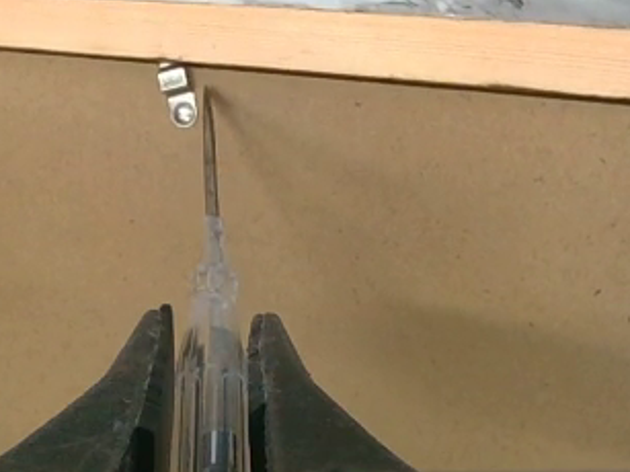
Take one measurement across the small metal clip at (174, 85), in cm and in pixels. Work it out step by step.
Physical span: about 1.7 cm
Opposite edges: (168, 63), (187, 125)
Span in the image = sqrt((187 - 168)^2 + (125 - 63)^2) = 65 px
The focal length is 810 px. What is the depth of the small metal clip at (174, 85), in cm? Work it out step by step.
Depth = focal length * physical span / span in the image = 810 * 1.7 / 65 = 21.2 cm
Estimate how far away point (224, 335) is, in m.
0.133
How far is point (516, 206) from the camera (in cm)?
18.5
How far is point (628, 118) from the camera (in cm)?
17.4
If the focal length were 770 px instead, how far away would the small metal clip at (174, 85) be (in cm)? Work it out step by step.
Depth = focal length * physical span / span in the image = 770 * 1.7 / 65 = 20.1 cm
